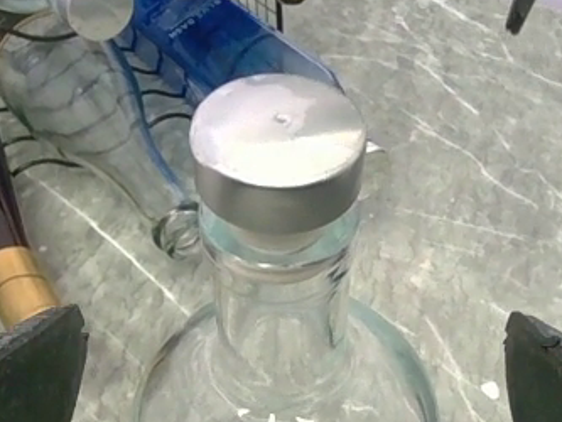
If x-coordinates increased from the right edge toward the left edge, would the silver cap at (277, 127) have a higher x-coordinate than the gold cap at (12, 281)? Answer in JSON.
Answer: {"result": "no"}
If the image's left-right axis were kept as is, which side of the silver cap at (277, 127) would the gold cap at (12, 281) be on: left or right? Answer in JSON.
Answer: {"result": "left"}
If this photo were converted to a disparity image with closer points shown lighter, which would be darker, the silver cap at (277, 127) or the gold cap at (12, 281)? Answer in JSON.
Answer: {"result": "the gold cap"}
